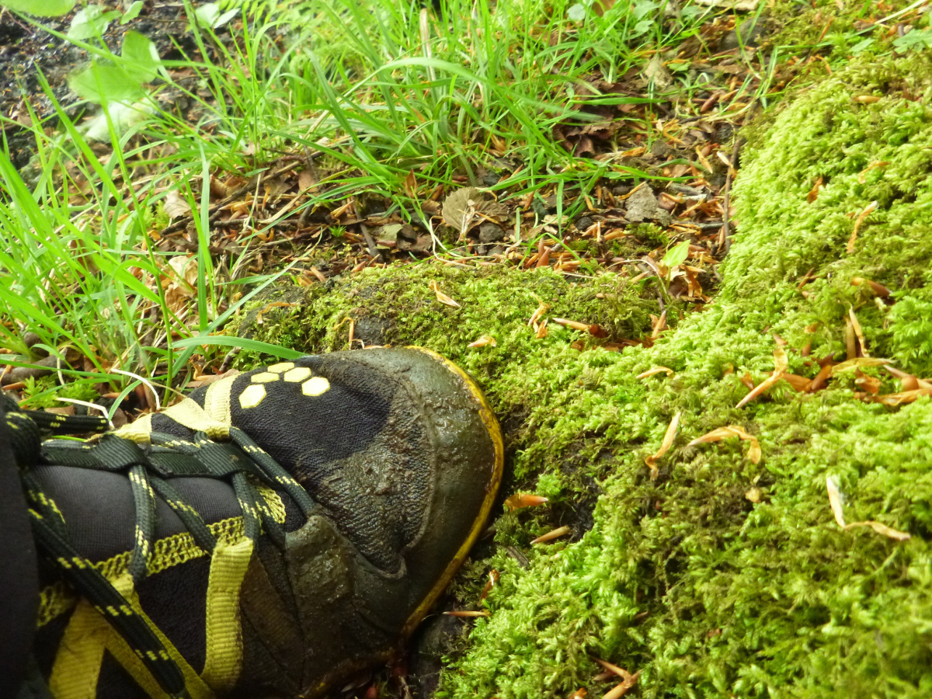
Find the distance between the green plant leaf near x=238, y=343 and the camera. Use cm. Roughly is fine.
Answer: 27cm from the camera.
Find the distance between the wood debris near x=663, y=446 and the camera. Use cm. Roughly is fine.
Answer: 20cm from the camera.
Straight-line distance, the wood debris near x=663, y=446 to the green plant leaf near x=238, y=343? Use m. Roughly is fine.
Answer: I get 0.16m.
